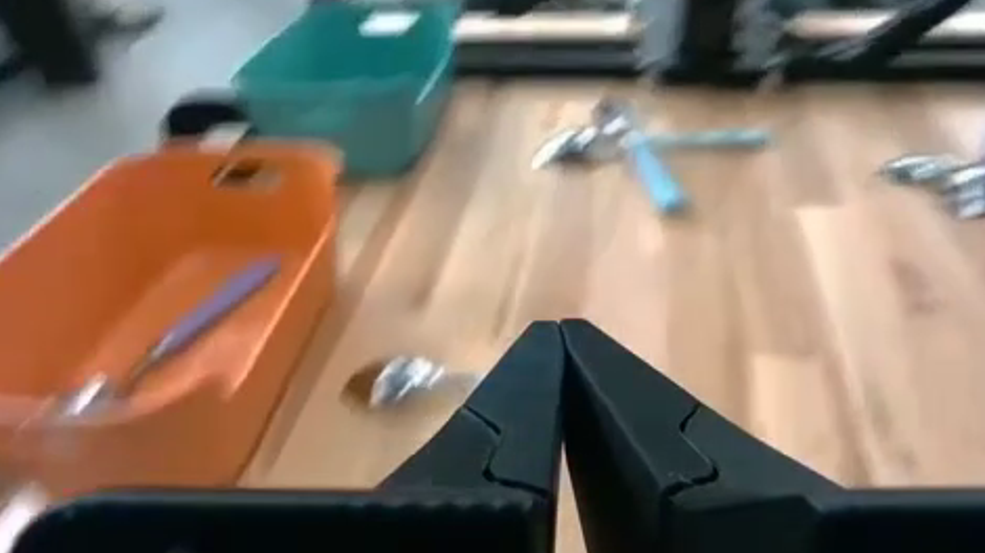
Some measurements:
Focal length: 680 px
| 3D distance between the light blue spoon handle at (669,197) and the orange bin at (179,214) | 0.321 m |
| the orange bin width estimate | 0.151 m |
| distance camera to the orange bin | 0.428 m |
